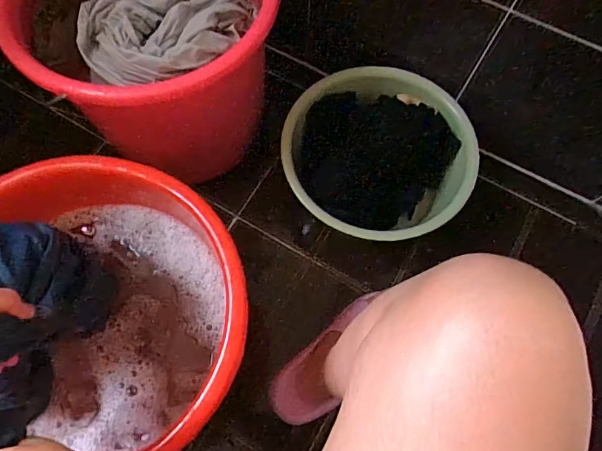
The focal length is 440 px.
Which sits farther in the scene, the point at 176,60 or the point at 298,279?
the point at 298,279

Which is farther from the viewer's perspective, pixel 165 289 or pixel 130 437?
pixel 165 289

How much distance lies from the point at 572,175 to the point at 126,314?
0.875 m

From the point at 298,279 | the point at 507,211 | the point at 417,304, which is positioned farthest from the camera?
the point at 507,211

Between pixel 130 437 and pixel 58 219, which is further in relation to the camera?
pixel 58 219

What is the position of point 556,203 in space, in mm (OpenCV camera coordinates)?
(509, -44, 898)

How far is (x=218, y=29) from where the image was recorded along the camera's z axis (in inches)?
21.90

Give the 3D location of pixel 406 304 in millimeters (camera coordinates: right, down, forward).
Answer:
(71, 54, 301)

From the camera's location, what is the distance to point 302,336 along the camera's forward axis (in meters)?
0.731

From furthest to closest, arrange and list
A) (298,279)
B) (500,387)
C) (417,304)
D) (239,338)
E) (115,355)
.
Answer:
1. (298,279)
2. (115,355)
3. (239,338)
4. (417,304)
5. (500,387)

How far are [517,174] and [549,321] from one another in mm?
799

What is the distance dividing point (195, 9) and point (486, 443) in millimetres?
547

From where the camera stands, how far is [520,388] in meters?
0.247

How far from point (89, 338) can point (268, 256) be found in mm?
332

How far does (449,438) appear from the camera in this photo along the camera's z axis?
9.69 inches

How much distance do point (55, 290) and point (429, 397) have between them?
12.95 inches

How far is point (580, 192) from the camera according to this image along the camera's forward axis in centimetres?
90.1

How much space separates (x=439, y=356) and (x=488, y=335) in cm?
3.0

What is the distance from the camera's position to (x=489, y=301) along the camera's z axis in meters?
0.264

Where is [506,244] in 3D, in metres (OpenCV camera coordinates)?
(0.415, 0.038, 0.905)

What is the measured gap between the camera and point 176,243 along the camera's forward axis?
558mm

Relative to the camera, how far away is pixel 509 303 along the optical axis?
264mm

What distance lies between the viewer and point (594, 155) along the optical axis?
864 mm
